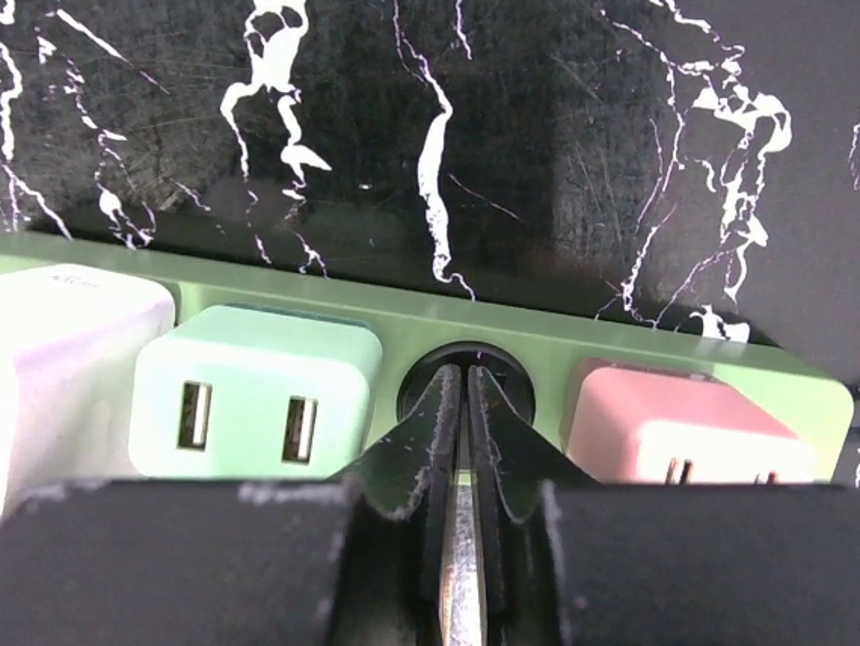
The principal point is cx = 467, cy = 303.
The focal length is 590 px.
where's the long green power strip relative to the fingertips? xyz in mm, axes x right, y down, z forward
[44, -11, 21]
